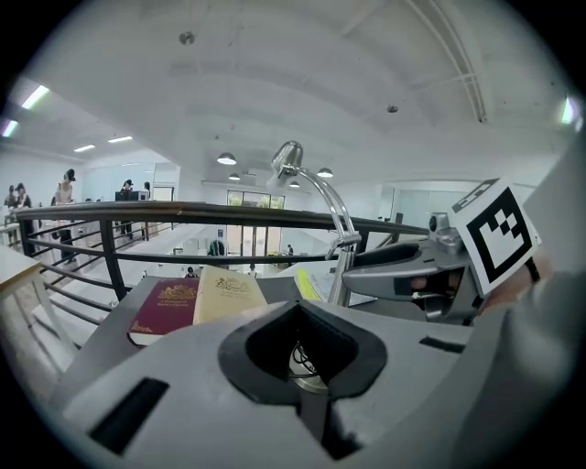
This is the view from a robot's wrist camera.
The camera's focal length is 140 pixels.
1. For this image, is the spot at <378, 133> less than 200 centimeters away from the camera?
no
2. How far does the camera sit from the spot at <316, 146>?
451.5 centimeters
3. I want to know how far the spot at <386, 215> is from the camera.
483.6 centimeters
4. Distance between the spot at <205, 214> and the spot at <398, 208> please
624.9 centimeters
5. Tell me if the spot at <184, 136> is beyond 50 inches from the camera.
yes
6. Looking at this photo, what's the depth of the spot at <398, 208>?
468.9 centimeters
